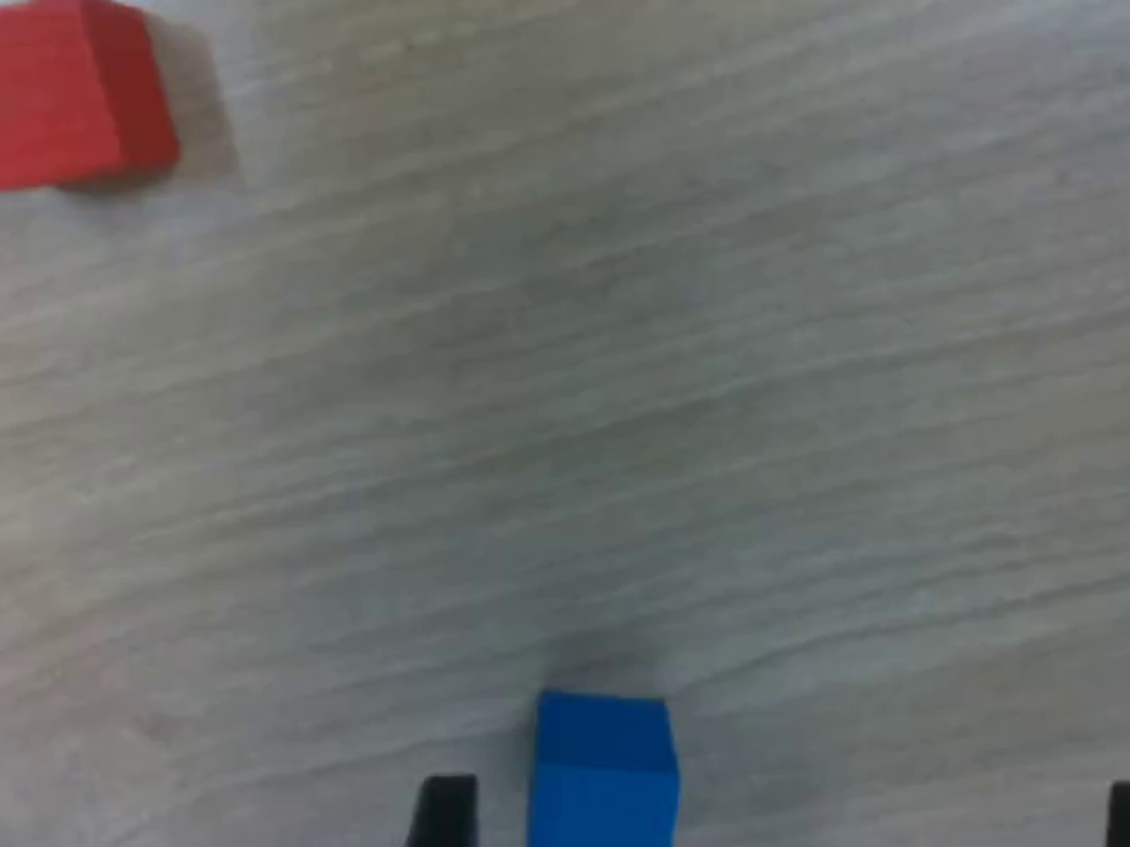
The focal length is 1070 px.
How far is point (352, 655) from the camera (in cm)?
21.3
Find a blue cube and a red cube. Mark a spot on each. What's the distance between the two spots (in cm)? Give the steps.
Blue cube: at (606, 766), depth ≈ 19.0 cm
Red cube: at (83, 110), depth ≈ 16.4 cm
Offset across the image ≈ 13.4 cm
Depth offset = 19.0 - 16.4 = 2.6 cm
Total distance = √(offset across the image² + depth offset²) = √(13.4² + 2.6²) = 13.6 cm
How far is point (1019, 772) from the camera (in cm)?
21.6
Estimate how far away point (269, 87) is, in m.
0.187
